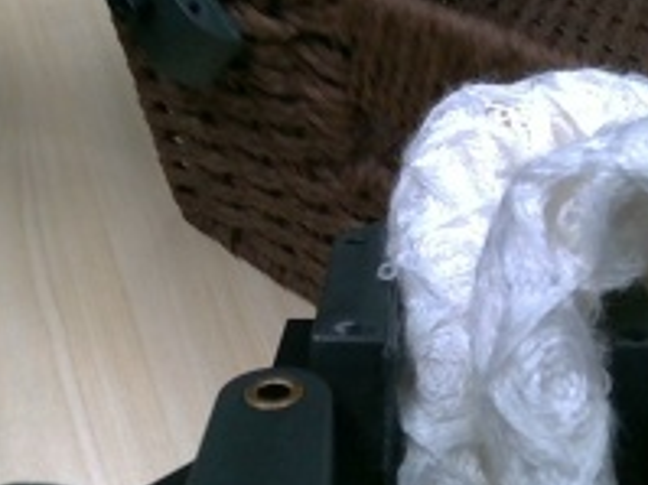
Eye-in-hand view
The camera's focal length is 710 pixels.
> Is the cloth @ (620, 242) less than 20 centimetres out from the lens?
Yes.
> Is the spot at (43, 118) farther from the camera than the spot at (516, 183)?
Yes.
> For this image, determine the depth of the spot at (281, 34).
The range from the camera to the spot at (281, 34) is 15.6 centimetres.
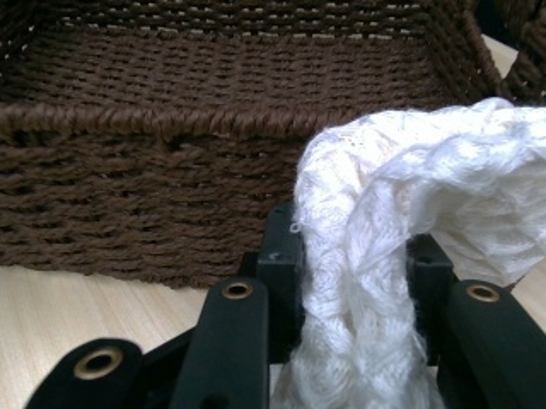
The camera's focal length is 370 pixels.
> Is the spot at (543, 161) less than 5 centimetres out from the lens?
No.
> Is the basket @ (111, 120) farther from the camera than the white cloth @ (453, 179)?
Yes.
> For this image, determine the depth of the spot at (79, 253).
The range from the camera to the spot at (79, 253) is 19.8 centimetres.
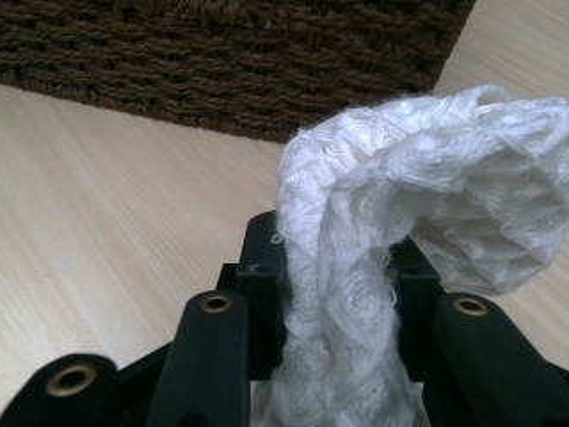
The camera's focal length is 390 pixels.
> Is the spot at (379, 212) less than 10 centimetres out from the lens?
Yes.
> Is the spot at (233, 136) farther from the camera than the white cloth @ (440, 178)?
Yes.
> For this image, determine the depth of the spot at (189, 96).
The range from the camera to the spot at (189, 96) is 20.4 centimetres.
